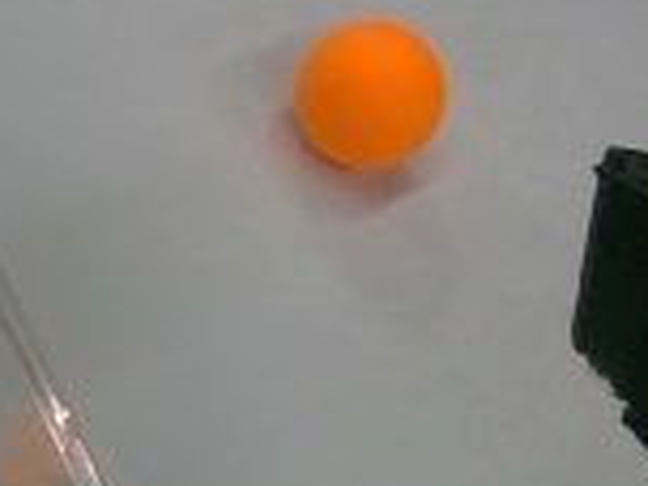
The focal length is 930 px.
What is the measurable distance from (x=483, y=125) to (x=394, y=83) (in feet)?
0.210

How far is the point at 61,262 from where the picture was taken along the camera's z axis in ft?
0.715

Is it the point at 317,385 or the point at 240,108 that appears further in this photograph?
the point at 240,108

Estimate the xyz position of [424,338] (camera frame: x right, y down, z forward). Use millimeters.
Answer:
(23, 24, 249)

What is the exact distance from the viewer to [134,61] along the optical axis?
0.853 feet

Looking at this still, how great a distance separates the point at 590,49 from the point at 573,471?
15.6 cm

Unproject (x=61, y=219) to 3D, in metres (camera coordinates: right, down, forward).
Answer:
(-0.065, -0.005, 0.224)

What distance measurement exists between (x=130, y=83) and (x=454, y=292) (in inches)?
4.09

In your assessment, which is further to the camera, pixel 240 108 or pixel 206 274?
pixel 240 108

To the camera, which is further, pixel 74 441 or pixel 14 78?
pixel 14 78

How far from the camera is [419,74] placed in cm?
24.7

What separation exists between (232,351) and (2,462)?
67mm

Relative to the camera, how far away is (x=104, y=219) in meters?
0.229

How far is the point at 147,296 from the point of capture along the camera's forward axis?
223mm

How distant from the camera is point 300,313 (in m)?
0.238

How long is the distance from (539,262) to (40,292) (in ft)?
0.461

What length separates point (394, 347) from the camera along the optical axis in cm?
24.5

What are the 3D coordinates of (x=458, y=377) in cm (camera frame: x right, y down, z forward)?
(3.1, 3.3, 24.7)

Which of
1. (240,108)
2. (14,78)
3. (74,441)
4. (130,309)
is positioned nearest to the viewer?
(74,441)

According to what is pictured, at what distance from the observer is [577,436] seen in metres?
0.253

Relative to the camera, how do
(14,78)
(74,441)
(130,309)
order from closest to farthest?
(74,441)
(130,309)
(14,78)

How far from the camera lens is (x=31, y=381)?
4.72 inches

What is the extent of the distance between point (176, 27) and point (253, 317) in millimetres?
96
